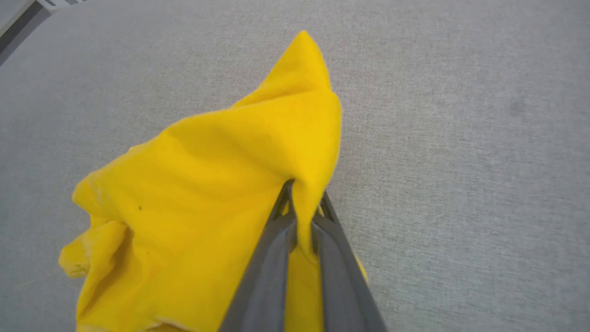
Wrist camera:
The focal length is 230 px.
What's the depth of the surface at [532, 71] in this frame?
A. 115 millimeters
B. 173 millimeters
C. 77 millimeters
B
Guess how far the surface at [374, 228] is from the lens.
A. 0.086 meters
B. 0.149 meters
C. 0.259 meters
B
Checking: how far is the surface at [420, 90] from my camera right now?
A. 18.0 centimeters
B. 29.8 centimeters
A
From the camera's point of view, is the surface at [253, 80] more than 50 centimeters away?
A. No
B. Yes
A
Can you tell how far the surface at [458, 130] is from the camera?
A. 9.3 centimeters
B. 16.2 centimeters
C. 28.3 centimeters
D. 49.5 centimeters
B
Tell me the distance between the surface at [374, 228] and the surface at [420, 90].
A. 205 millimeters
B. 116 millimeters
B
